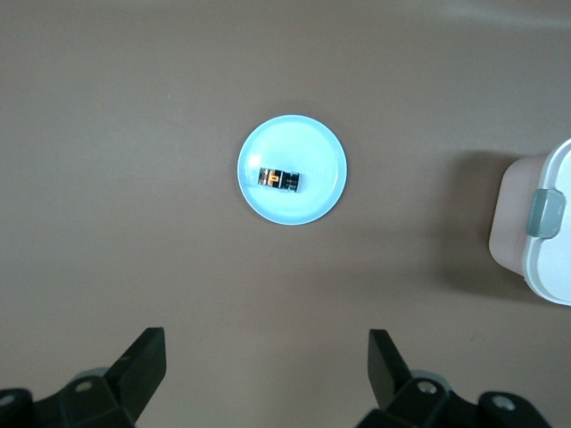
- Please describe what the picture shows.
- The picture shows a battery on a light blue round dish, a white lidded container at the right edge, and two black gripper fingers at the bottom, all against a plain greyish surface.
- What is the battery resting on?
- The battery is resting on a light blue round dish.
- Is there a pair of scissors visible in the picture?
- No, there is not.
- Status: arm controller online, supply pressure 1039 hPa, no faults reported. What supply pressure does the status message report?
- The status message reports a supply pressure of 1039 hPa.
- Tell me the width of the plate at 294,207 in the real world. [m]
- ~0.188 meters
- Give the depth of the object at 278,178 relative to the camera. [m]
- ~0.568 meters
